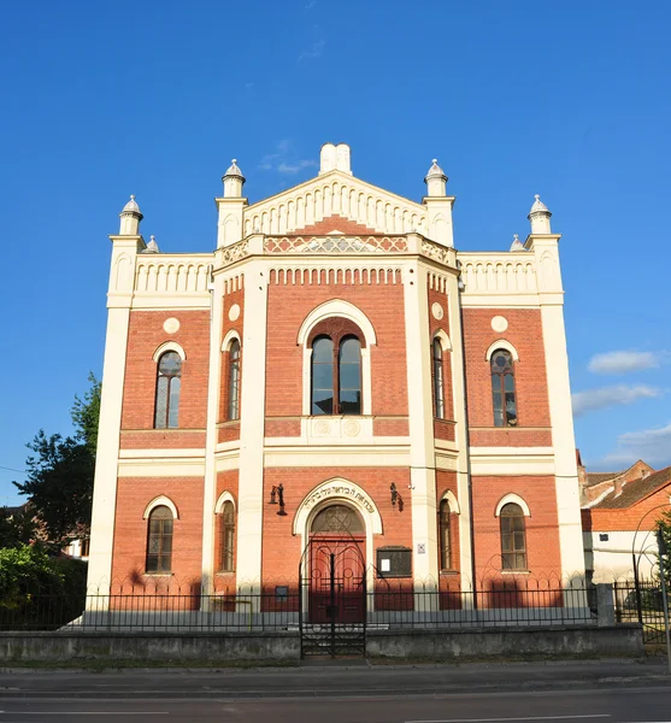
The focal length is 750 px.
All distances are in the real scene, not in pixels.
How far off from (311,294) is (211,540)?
7.61m

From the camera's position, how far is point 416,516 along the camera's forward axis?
2016 cm

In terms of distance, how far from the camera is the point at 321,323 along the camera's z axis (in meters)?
21.8

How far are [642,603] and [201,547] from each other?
12484 mm

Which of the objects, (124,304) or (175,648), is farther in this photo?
(124,304)

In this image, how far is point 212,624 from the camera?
18.6 meters

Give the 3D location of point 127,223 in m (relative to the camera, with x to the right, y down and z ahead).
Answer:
(-6.85, -4.54, 24.62)

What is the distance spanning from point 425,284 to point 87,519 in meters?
20.7

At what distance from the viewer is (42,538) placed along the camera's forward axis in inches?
1396

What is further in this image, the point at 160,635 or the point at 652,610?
the point at 652,610

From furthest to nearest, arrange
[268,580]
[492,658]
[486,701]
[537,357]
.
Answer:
1. [537,357]
2. [268,580]
3. [492,658]
4. [486,701]

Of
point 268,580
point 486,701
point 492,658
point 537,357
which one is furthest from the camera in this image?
point 537,357

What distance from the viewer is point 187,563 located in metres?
21.7

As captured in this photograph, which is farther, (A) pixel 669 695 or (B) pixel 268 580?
(B) pixel 268 580

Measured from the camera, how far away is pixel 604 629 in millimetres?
17281

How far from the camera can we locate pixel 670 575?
77.0ft

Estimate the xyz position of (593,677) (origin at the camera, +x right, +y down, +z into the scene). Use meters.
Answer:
(4.98, 6.11, 14.48)

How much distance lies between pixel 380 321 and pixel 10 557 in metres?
12.0

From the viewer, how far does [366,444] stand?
20766 millimetres

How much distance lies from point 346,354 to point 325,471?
3.55 m

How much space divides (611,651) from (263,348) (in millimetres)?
11740

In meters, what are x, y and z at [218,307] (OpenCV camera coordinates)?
(-3.63, -1.66, 23.23)

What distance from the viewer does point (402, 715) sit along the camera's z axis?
1091cm
